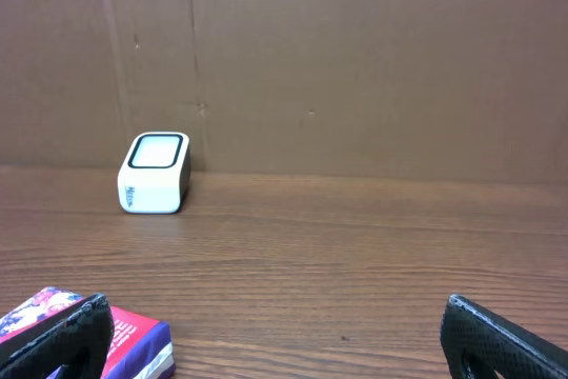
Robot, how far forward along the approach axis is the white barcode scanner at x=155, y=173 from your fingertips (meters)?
0.382
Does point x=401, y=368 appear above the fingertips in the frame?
no
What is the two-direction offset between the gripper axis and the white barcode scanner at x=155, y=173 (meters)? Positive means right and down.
-0.175, 0.113
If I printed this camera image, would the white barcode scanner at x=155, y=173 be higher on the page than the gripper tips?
yes
